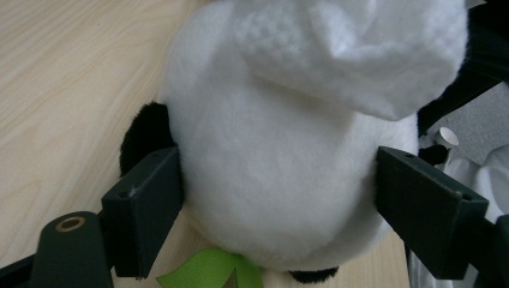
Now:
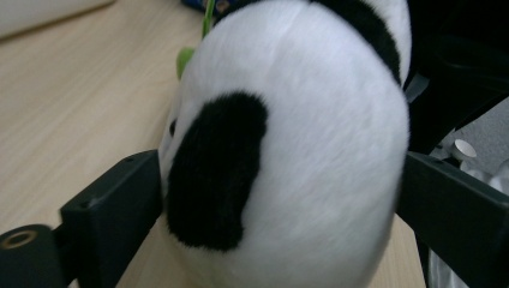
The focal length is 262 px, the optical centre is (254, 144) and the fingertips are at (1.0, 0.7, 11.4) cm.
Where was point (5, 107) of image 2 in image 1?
out of view
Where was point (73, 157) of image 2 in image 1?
[23, 124]
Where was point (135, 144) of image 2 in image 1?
[98, 114]
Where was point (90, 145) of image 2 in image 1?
[44, 112]
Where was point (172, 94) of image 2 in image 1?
[147, 59]
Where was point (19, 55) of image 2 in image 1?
out of view
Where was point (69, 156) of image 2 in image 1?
[16, 123]
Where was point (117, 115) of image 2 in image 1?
[79, 79]
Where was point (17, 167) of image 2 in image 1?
out of view
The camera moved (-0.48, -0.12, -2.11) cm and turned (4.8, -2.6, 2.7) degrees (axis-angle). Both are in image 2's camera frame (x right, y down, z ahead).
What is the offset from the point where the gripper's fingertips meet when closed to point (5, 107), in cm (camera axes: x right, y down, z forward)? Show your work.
Same point in image 1: out of view, so can't triangulate
Estimated depth: about 19.4 cm
Right of the camera: about -18.7 cm
Down from the camera: about -2.8 cm
Offset = (right, down, depth) - fingertips = (-18.7, -2.8, 19.4) - (1.0, 0.7, 11.4) = (-19.7, -3.5, 8.0) cm
Would the fingertips close on that exact spot? no
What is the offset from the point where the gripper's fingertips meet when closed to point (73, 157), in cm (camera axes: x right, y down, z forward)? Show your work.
Same point in image 1: (23, 124)
Lens distortion: small
Without the rotation = (23, 124) rotated by (-4.8, 2.6, -2.7) degrees = (43, 157)
Parallax in x = 43 - 73 = -30 px
Pixels from centre = 43 - 254 = -211 px
Depth = (focal length * move right - pixels from centre * move ahead) / parallax = (262 * (-0.48) - (-211) * (-2.11)) / (-30) = (-125.76 - 445.21) / (-30) = -570.97 / (-30) = 19.0 cm
Right of the camera: about -13.3 cm
Down from the camera: about 1.0 cm
Offset = (right, down, depth) - fingertips = (-13.3, 1.0, 19.0) - (1.0, 0.7, 11.4) = (-14.3, 0.3, 7.6) cm
Would the fingertips close on that exact spot? no
